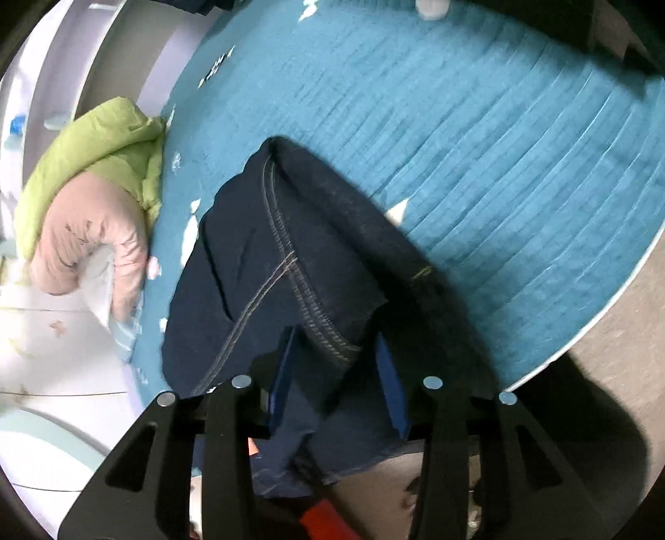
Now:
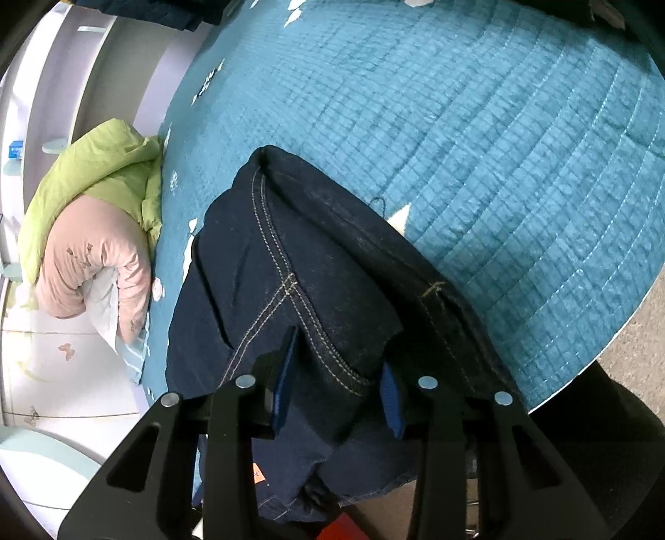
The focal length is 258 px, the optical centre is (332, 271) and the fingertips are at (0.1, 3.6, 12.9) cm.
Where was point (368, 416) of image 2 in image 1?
[356, 385]
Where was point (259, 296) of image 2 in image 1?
[262, 272]
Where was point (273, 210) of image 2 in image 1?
[280, 195]
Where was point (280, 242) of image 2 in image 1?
[285, 224]
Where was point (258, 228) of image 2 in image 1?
[265, 211]
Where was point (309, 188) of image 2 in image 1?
[316, 178]
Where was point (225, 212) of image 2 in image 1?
[234, 195]
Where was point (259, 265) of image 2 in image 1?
[263, 244]
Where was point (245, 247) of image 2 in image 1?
[251, 228]
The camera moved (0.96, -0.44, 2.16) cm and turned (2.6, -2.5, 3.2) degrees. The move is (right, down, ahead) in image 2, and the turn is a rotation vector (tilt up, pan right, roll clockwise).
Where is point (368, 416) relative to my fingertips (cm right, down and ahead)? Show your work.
In image 1: (356, 385)
Lens distortion: too large to triangulate
Depth by eye ~ 12.3 cm
Right of the camera ~ 2.0 cm
Down from the camera ~ 7.9 cm
Offset = (right, down, depth) - fingertips = (2.0, 7.9, 12.3) - (0.1, 3.6, 12.9) = (1.9, 4.3, -0.6) cm
If I closed now, would that point be between the fingertips? no
